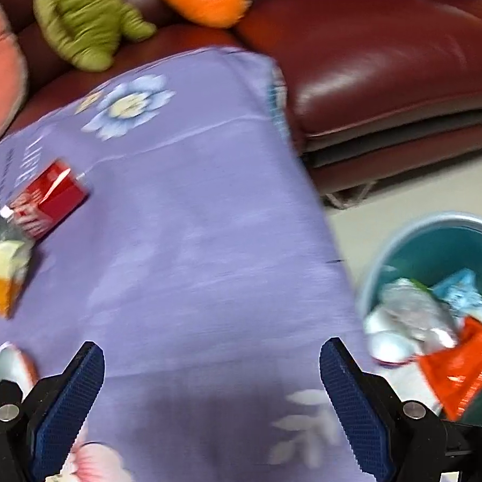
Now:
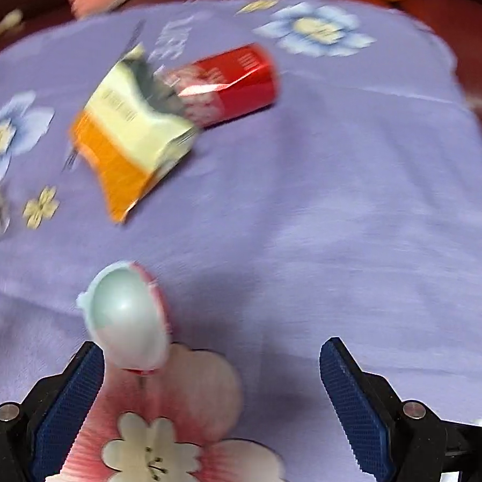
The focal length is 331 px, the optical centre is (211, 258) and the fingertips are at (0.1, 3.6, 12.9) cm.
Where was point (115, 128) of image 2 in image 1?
out of view
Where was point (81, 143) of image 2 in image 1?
out of view
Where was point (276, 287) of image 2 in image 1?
[93, 333]
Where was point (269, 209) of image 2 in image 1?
[85, 280]
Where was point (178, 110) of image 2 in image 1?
[15, 232]
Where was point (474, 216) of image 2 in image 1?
[250, 215]
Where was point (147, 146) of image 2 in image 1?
[1, 264]
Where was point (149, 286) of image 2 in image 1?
[17, 355]
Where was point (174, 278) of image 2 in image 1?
[40, 346]
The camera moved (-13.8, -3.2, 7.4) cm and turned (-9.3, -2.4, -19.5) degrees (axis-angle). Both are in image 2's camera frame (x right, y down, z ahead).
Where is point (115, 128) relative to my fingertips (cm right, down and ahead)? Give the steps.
Same point in image 1: out of view, so can't triangulate
Depth ≈ 21.5 cm
Right of the camera ≈ -6.9 cm
Down from the camera ≈ -9.2 cm
From the fingertips = (right, down, depth) − fingertips = (-6.9, -9.2, 21.5) − (0.1, 3.6, 12.9) = (-7.0, -12.8, 8.6) cm
Between the fingers? no
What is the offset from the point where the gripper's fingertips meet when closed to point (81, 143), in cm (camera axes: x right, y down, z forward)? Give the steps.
Same point in image 1: out of view, so can't triangulate
Depth ≈ 23.1 cm
Right of the camera ≈ -10.1 cm
Down from the camera ≈ -9.0 cm
From the fingertips = (right, down, depth) − fingertips = (-10.1, -9.0, 23.1) − (0.1, 3.6, 12.9) = (-10.2, -12.6, 10.2) cm
Between the fingers? no
